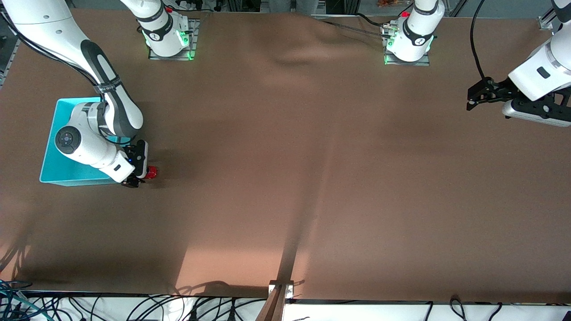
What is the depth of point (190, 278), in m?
0.97
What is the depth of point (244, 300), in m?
0.95
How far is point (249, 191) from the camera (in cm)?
106.8
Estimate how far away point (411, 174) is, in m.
1.09
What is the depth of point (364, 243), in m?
1.01
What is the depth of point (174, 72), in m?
1.23
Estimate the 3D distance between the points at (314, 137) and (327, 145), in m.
0.06
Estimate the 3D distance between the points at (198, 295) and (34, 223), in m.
0.65
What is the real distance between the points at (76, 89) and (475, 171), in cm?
162.1
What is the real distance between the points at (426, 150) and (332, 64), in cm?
51.9
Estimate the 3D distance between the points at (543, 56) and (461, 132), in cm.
70.5
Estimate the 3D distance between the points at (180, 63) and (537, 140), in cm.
147.5
